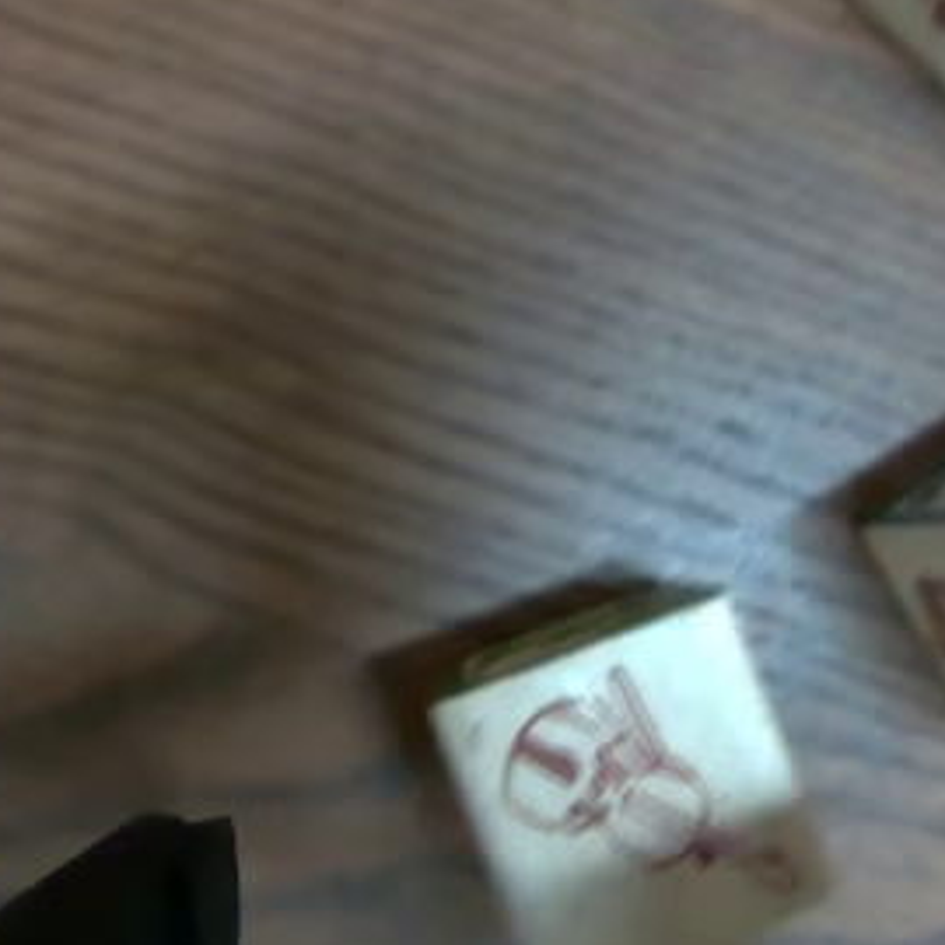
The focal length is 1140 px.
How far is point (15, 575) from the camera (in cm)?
12.8
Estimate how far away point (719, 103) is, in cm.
14.2
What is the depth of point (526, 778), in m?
0.10
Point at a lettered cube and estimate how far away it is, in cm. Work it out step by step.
Position in the image: (610, 740)
Opposite edges: (484, 851), (781, 735)
Span in the image = √((781 − 484)² + (851 − 735)²) = 319 px
Real span ≈ 2.9 cm
Distance from the camera = focal length × real span / span in the image = 1140 × 2.9 / 319 = 10.4 cm
